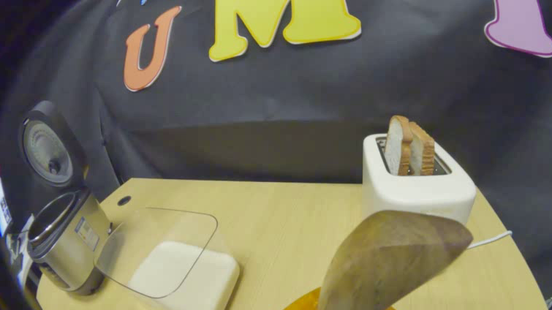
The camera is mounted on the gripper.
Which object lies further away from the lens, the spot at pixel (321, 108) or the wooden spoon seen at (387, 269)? The spot at pixel (321, 108) lies farther out.
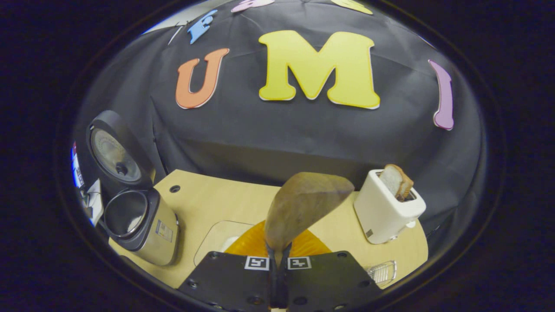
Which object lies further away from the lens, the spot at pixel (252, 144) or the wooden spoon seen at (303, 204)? The spot at pixel (252, 144) lies farther out.
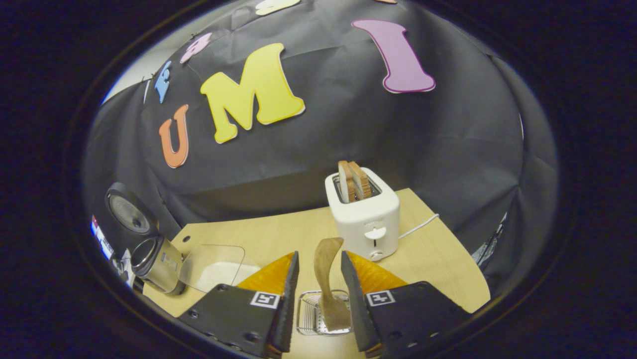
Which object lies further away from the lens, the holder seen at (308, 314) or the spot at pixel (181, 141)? The spot at pixel (181, 141) lies farther out.
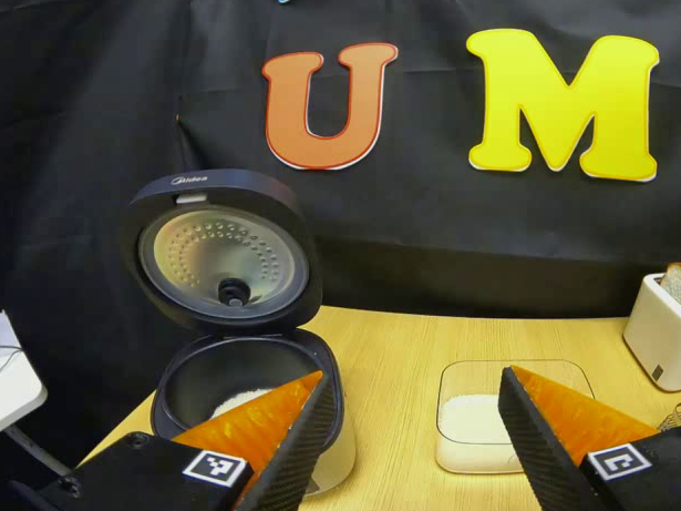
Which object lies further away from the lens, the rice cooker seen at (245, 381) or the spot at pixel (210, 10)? The spot at pixel (210, 10) lies farther out.
